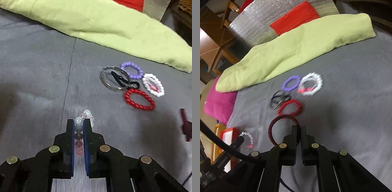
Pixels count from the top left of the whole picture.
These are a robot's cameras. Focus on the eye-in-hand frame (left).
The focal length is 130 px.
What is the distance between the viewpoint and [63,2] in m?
0.27

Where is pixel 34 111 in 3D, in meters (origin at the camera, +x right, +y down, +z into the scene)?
(-0.086, 0.023, 0.175)

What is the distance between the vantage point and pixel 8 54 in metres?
0.22

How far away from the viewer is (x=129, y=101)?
0.24 metres

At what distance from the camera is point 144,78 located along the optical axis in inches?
12.00

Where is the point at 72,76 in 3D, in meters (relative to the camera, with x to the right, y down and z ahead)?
(-0.043, -0.036, 0.242)

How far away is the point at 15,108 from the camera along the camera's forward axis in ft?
0.54

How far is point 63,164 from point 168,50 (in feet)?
1.54

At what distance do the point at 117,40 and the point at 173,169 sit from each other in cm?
34.3

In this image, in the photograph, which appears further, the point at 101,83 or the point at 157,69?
the point at 157,69

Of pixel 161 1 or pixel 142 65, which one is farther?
pixel 161 1

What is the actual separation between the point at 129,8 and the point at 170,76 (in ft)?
0.89

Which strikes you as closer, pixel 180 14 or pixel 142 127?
pixel 142 127

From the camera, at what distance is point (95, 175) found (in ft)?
0.21

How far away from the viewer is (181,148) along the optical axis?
220 millimetres

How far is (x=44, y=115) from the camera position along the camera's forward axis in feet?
0.58

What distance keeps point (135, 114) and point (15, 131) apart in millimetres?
194

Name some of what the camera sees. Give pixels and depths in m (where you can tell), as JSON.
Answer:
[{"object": "white bead bracelet", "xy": [153, 84]}, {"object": "pale pink bead bracelet", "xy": [79, 126]}, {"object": "red bead bracelet", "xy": [139, 98]}, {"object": "purple bead bracelet", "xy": [132, 70]}, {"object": "black band", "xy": [116, 77]}, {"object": "long lime-green cushion", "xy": [76, 10], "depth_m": 0.284}]
